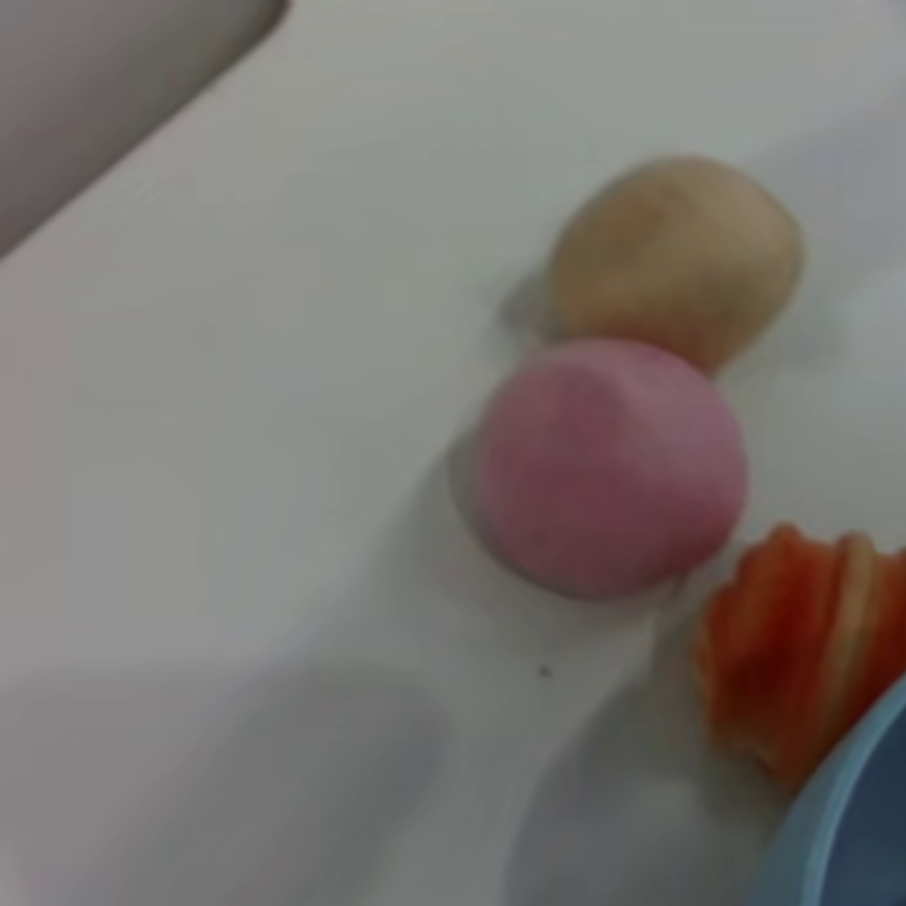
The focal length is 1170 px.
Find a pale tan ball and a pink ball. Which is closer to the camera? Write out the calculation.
Pale tan ball: at (679, 259), depth: about 28.3 cm
Pink ball: at (611, 468), depth: about 25.5 cm
Compare the depths: 25.5 < 28.3
Closer to the camera: pink ball
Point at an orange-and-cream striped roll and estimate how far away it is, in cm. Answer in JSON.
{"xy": [831, 628], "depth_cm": 23.6}
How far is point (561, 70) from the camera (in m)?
0.379
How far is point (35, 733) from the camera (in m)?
0.265
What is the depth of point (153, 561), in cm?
28.7
